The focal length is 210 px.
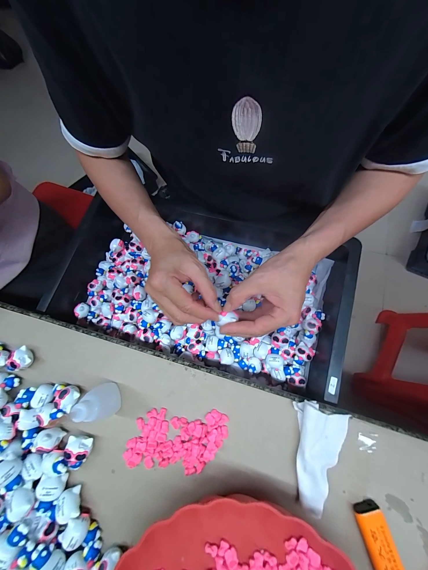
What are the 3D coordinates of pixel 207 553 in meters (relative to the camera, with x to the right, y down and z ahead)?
(-0.006, 0.260, 0.205)

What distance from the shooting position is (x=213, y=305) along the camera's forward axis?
0.245 metres

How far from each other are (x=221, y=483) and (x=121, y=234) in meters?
0.439

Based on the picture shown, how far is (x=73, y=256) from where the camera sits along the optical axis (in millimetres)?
358

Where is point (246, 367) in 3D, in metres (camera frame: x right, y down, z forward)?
(0.050, 0.126, 0.324)

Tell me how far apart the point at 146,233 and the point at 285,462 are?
30.7 cm

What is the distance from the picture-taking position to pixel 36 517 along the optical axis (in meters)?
0.218

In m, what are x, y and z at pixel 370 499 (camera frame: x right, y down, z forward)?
(0.154, 0.210, 0.208)

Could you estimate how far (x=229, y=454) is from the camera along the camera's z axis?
232mm

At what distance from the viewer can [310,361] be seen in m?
0.325

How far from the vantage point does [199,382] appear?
253mm

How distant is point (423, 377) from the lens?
843 mm

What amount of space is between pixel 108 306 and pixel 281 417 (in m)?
0.307

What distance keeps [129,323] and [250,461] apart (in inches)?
10.65

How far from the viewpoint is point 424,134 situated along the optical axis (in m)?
0.206

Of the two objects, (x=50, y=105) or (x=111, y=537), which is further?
(x=50, y=105)

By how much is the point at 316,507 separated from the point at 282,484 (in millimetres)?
32

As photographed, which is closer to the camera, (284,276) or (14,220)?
(284,276)

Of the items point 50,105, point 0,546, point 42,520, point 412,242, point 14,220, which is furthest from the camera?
point 50,105

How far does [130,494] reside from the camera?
230 mm

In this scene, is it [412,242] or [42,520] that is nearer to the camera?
[42,520]

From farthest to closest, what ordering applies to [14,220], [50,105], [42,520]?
[50,105]
[14,220]
[42,520]

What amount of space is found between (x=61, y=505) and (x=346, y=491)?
0.944 feet
